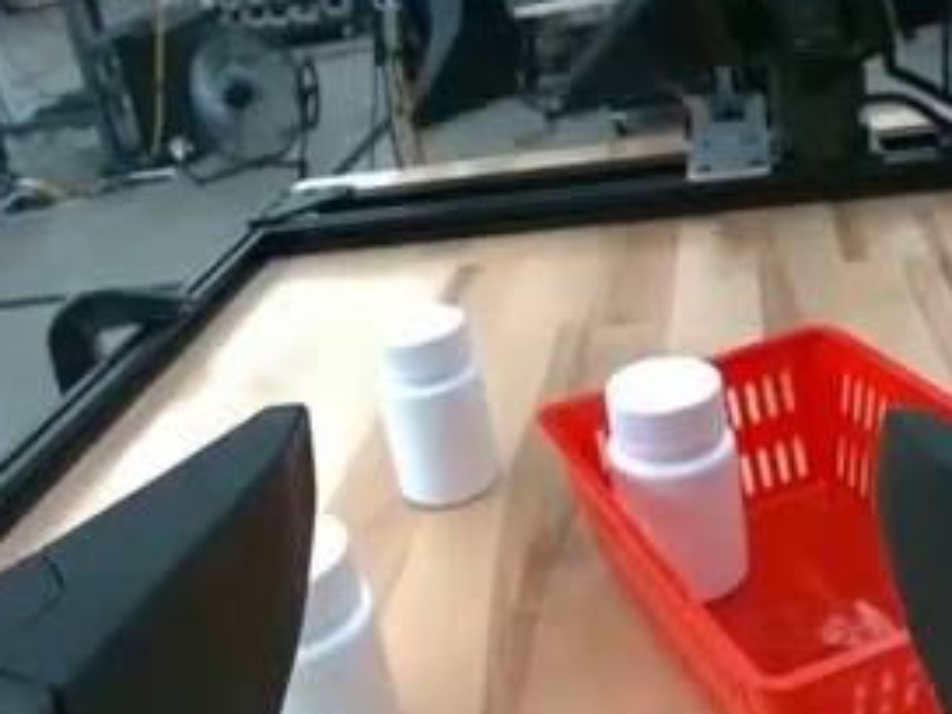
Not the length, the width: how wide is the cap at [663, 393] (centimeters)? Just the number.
3.4
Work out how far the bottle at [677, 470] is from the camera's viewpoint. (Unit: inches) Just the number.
13.3
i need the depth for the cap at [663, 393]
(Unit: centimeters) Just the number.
34.2
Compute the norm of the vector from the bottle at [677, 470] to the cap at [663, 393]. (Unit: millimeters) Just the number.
23
